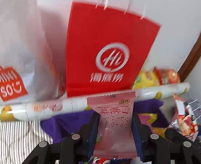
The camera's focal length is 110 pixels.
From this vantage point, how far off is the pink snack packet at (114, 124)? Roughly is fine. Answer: about 4 in
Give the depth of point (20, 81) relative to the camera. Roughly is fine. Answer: about 8 in
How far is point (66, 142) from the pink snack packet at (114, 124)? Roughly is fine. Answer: about 2 in
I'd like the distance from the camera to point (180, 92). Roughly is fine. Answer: about 17 in
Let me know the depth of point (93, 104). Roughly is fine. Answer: about 5 in
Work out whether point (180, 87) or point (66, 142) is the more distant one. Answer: point (180, 87)
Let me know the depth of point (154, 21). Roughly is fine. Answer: about 13 in
